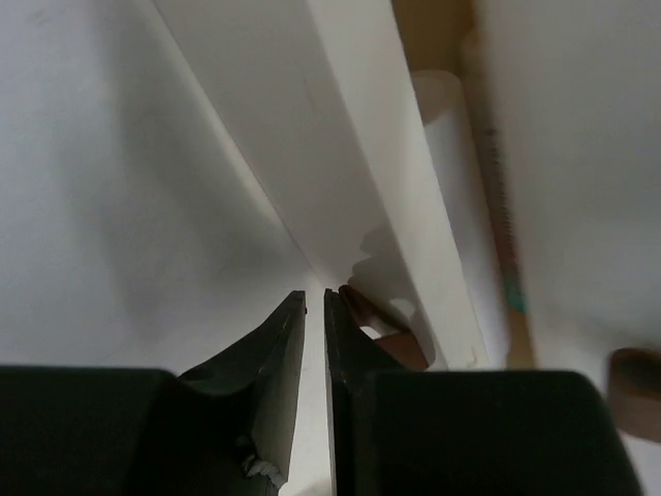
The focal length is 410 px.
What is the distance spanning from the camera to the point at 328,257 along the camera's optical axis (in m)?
0.154

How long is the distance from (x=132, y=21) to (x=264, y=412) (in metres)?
0.102

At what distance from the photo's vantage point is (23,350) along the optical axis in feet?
0.388

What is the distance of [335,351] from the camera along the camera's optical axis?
0.089m

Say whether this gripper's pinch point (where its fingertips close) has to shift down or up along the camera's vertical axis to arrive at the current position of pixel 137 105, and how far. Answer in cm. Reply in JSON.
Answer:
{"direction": "up", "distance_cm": 5.8}

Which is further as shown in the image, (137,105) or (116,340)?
(116,340)

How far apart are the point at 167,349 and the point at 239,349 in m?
0.069

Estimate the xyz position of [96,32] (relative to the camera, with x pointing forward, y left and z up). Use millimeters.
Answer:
(100, 59, 56)

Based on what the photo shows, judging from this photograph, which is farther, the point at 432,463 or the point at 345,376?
the point at 345,376

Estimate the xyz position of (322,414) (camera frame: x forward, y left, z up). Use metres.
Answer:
(0.207, 0.004, -0.082)

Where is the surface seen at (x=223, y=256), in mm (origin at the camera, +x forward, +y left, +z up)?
(143, 38, -1)

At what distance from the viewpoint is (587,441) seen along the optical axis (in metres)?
0.030

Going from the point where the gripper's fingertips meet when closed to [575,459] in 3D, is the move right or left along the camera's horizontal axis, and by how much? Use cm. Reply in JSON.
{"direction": "right", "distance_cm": 2.4}

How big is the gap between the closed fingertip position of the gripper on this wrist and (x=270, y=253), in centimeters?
2.4

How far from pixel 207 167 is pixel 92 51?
4.2 centimetres

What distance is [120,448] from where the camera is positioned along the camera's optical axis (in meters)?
0.030

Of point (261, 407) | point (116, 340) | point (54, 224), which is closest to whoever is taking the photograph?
point (261, 407)

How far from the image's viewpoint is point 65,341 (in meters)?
0.124

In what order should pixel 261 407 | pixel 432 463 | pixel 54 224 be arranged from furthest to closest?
pixel 54 224
pixel 261 407
pixel 432 463

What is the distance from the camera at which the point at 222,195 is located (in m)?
0.134

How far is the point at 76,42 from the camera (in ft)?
0.324

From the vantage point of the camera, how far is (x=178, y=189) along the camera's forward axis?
0.126 metres

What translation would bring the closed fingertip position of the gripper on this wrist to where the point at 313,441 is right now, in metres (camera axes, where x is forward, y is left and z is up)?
(0.062, 0.003, -0.082)

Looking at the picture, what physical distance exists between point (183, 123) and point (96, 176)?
0.028 m

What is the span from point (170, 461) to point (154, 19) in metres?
0.111

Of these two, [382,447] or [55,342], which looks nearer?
[382,447]

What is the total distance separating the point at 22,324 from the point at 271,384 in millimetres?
88
